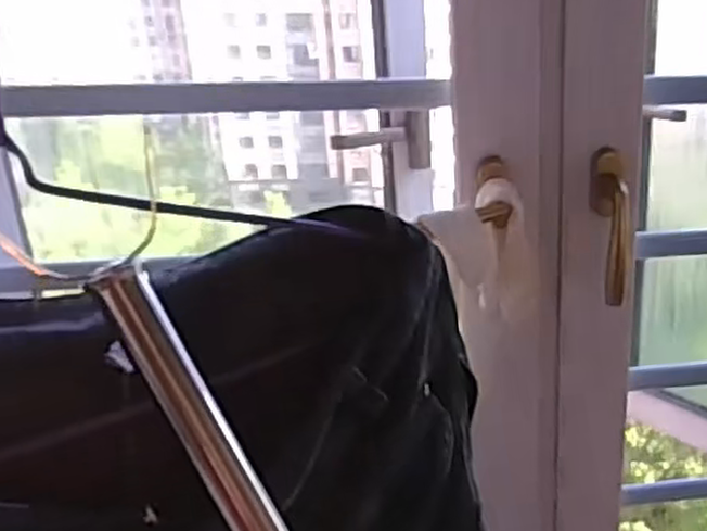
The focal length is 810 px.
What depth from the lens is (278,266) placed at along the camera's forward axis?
16.33 inches

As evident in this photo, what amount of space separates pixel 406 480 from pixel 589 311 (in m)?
0.43

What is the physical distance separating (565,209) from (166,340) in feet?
1.75

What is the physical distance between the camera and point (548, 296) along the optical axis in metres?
0.82

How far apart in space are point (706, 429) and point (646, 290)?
267 mm

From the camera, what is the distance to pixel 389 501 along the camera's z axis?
1.459ft

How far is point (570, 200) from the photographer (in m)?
0.79

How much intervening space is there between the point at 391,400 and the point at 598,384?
0.48 meters

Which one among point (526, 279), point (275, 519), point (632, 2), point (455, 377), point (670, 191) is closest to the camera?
point (275, 519)

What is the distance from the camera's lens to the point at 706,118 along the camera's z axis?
3.769ft

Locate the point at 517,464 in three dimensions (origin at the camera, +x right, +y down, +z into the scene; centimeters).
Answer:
(18.6, 22.5, 88.5)

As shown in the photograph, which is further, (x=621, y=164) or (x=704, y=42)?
(x=704, y=42)

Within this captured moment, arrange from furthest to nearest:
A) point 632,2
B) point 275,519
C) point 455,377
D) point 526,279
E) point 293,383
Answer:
1. point 526,279
2. point 632,2
3. point 455,377
4. point 293,383
5. point 275,519

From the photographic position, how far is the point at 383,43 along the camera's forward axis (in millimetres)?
1103

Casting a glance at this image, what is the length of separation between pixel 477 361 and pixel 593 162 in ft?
0.76

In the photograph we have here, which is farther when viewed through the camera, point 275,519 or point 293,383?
point 293,383

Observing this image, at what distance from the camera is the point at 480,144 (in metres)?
0.77

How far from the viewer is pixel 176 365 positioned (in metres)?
0.35

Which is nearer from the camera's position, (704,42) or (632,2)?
(632,2)

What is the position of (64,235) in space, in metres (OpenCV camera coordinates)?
(-0.309, -0.030, 1.003)

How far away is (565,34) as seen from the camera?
2.400 ft

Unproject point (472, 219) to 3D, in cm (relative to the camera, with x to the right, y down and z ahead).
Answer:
(10.9, -4.1, 72.5)

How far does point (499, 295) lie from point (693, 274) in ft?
2.11
